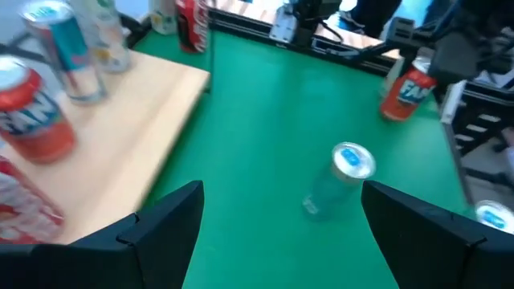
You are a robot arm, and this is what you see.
**Question:** Looking across the image horizontally, which side of the slim can at x=46, y=15 are the gripper fingers on?
**Answer:** Right.

**Question:** Relative to the gripper, is the Coca-Cola can at x=30, y=216 on the right or the left in this photo?
**Answer:** Left.

**Question:** Take the Coca-Cola can at x=30, y=216 as the reference point: in the frame, is the slim can at x=46, y=15 up or down from it?
**Answer:** Up.

